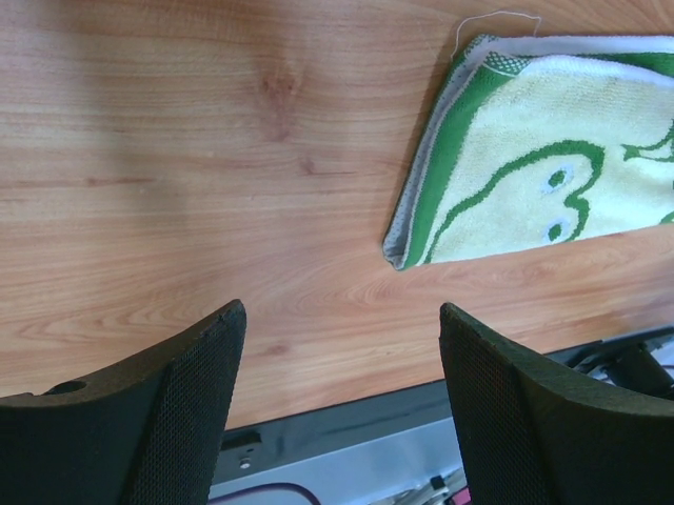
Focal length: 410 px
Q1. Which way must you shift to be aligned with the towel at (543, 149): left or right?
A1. right

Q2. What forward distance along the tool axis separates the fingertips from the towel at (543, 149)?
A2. 81 millimeters

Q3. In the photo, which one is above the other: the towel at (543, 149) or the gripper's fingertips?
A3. the towel at (543, 149)

